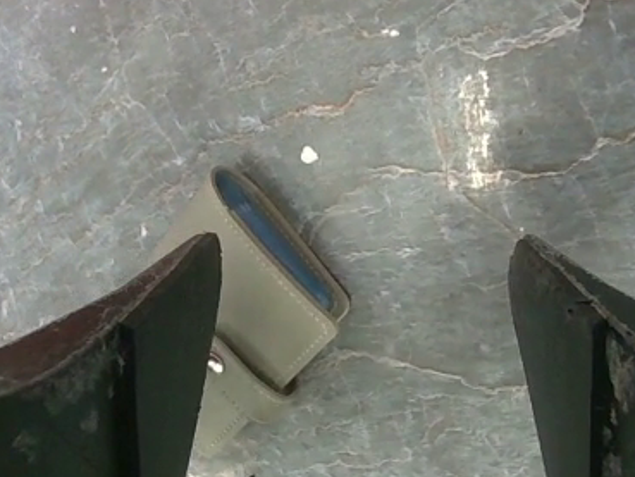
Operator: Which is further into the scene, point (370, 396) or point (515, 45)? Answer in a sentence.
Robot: As for point (370, 396) and point (515, 45), the farther away is point (370, 396).
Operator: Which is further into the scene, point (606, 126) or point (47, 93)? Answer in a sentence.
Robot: As for point (606, 126) and point (47, 93), the farther away is point (47, 93).
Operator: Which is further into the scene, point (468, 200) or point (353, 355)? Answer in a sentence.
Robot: As for point (468, 200) and point (353, 355), the farther away is point (353, 355).
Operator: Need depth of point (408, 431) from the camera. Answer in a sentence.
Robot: Point (408, 431) has a depth from the camera of 254 mm.
